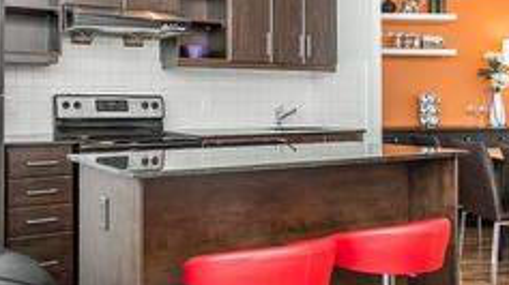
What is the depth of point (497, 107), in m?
6.020
